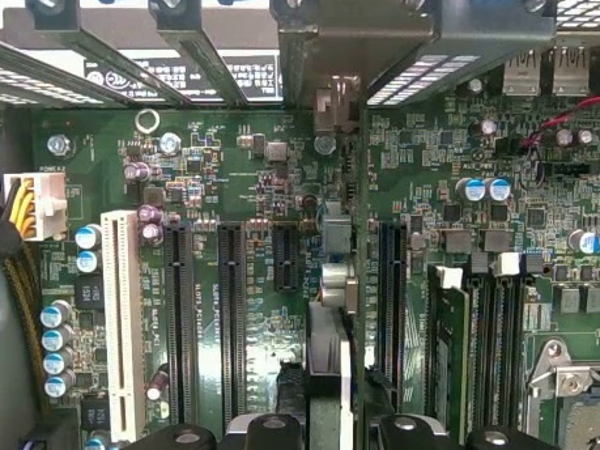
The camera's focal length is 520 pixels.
<question>dist the gpu seen at (331, 359) to the green motherboard seen at (254, 162)?
1: 89mm 2: 201mm 3: 134mm 4: 303mm</question>
<answer>1</answer>
<question>Which of these two is further from the camera: the green motherboard seen at (254, 162), the gpu seen at (331, 359)?
1: the green motherboard 2: the gpu</question>
<answer>1</answer>
<question>I'm trying to figure out if the memory module seen at (449, 346) or point (412, 7) is closer to the camera. Which?
1: the memory module seen at (449, 346) 2: point (412, 7)</question>
<answer>2</answer>
